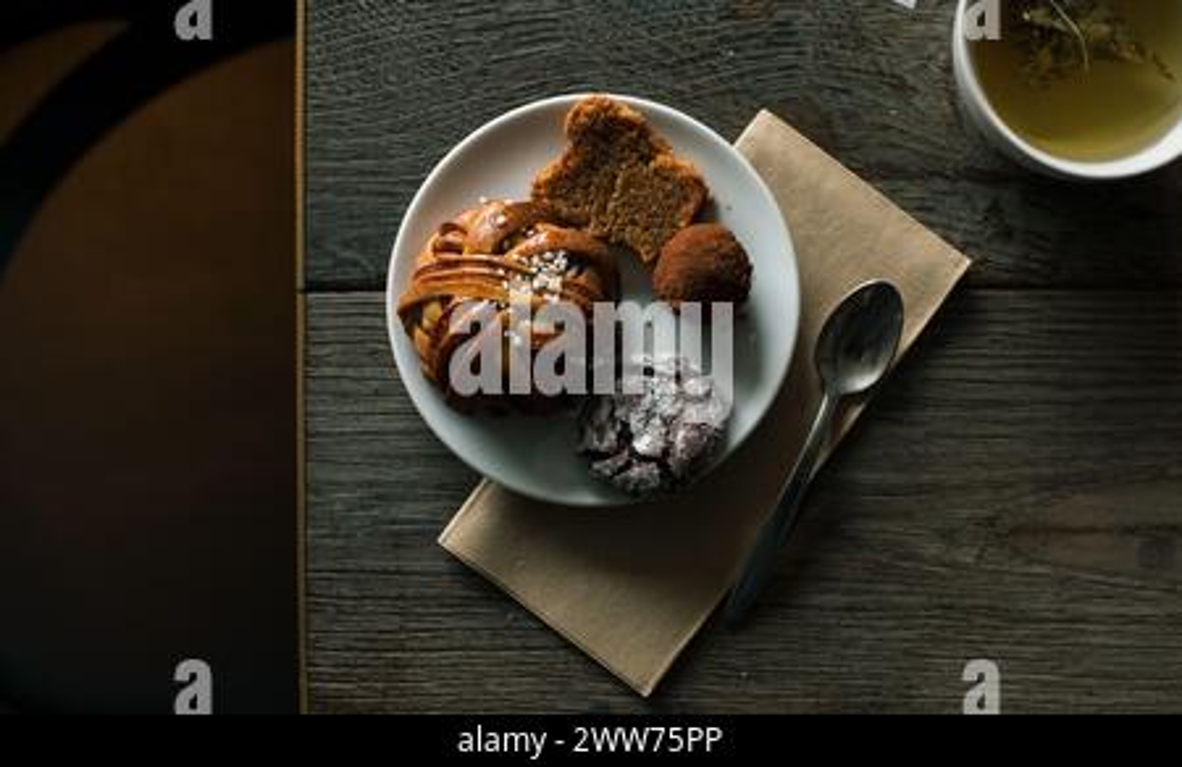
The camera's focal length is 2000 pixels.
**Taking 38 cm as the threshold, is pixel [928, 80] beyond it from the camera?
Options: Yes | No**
Yes

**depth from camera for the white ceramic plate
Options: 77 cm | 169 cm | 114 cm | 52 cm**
77 cm

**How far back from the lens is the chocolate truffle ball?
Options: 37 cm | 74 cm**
74 cm

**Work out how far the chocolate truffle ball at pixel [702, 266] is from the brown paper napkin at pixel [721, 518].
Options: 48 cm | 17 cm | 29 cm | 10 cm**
10 cm

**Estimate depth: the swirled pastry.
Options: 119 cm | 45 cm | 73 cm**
73 cm

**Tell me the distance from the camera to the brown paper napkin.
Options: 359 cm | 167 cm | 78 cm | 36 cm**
78 cm

